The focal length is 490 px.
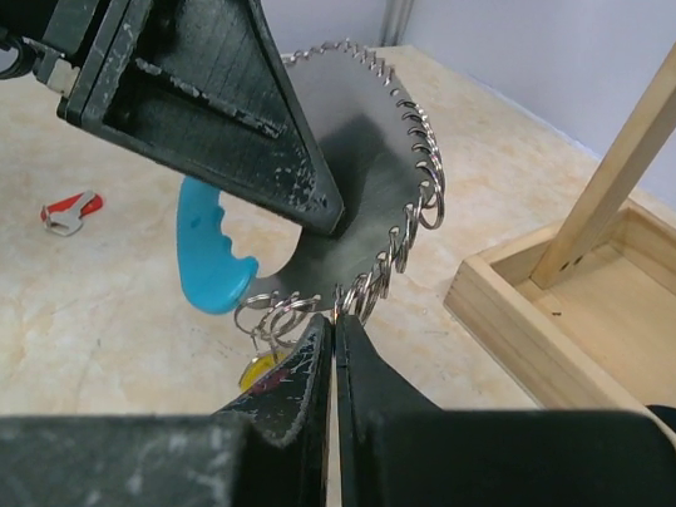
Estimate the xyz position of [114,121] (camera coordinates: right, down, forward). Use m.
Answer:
(-0.066, -0.039, 0.147)

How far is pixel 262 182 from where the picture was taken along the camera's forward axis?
0.16 meters

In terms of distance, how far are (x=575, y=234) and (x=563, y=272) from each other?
52mm

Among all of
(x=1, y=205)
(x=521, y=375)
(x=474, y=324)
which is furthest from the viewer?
(x=1, y=205)

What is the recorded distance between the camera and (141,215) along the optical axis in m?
0.42

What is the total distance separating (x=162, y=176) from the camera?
1.517ft

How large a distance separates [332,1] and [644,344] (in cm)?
66.7

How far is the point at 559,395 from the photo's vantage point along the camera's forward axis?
32.1 centimetres

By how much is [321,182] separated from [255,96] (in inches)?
1.35

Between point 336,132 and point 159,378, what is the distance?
20.5 centimetres

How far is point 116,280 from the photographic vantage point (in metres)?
0.36

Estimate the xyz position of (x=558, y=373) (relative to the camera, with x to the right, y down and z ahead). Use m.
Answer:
(0.145, 0.079, 0.317)

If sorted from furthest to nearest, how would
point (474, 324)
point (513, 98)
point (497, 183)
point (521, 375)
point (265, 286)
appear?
point (513, 98) → point (497, 183) → point (474, 324) → point (521, 375) → point (265, 286)

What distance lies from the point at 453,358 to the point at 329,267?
22.6 centimetres

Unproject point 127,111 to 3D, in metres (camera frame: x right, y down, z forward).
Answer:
(-0.064, -0.043, 0.151)

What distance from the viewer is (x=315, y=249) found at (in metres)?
0.17

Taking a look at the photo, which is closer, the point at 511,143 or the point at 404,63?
the point at 511,143

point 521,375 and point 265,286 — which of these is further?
point 521,375

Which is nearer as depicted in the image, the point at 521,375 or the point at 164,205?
the point at 521,375

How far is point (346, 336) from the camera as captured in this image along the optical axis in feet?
0.40

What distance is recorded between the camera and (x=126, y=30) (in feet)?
0.45

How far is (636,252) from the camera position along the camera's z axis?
0.47 metres

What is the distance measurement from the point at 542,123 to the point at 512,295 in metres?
0.46
